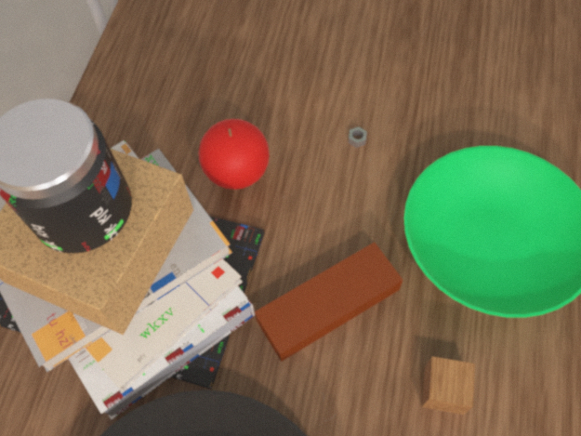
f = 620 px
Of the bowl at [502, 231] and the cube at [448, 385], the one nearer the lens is the cube.
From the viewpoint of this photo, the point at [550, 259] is 618 millimeters away.
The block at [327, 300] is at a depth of 584 millimeters.
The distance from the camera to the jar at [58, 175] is 405 millimeters.
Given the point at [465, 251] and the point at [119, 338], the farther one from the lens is the point at [465, 251].
